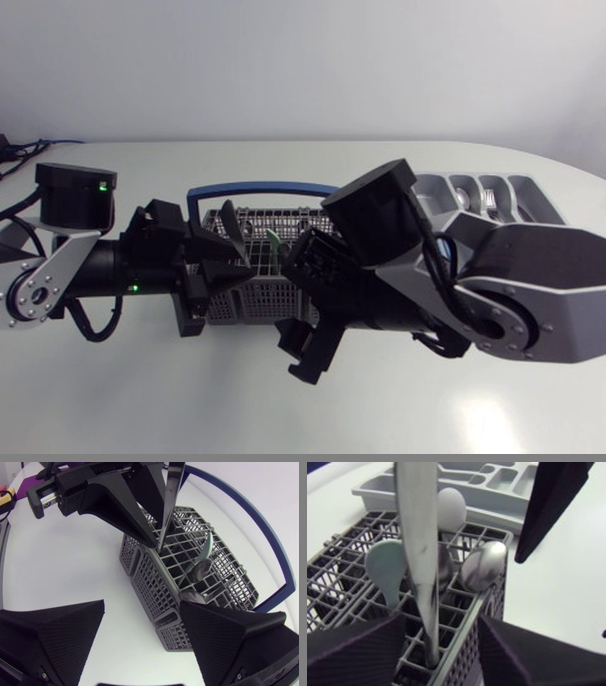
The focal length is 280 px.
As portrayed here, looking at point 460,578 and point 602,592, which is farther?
point 602,592

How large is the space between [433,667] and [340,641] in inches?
3.11

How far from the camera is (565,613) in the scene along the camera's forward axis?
0.303 metres

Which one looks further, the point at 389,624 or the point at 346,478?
the point at 346,478

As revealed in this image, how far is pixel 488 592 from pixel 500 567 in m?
0.020

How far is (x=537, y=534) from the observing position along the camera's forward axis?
0.152 m

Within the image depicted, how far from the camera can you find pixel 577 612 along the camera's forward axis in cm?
30.1

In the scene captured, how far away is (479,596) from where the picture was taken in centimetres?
16.9

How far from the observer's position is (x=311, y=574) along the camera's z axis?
0.662ft

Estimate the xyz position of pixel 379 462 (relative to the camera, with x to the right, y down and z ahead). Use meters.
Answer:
(-0.251, -0.358, 0.820)

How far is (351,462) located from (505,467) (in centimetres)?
53.6

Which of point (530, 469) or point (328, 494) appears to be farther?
point (328, 494)

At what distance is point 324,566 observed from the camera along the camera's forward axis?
0.202m

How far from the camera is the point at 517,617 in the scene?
0.306 m

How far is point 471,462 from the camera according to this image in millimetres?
645

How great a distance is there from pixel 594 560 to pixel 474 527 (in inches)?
9.40

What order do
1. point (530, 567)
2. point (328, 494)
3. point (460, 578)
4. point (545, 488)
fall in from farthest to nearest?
point (328, 494), point (530, 567), point (460, 578), point (545, 488)

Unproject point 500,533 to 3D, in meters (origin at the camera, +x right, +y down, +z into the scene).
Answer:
(0.035, -0.032, 0.217)

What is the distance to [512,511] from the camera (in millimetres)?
471

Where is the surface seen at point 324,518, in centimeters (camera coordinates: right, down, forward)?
(-28.1, -11.3, 53.3)

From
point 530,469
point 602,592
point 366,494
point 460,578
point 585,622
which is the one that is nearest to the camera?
point 460,578

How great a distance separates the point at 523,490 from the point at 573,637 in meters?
0.371

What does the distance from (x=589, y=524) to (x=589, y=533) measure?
3.1 centimetres
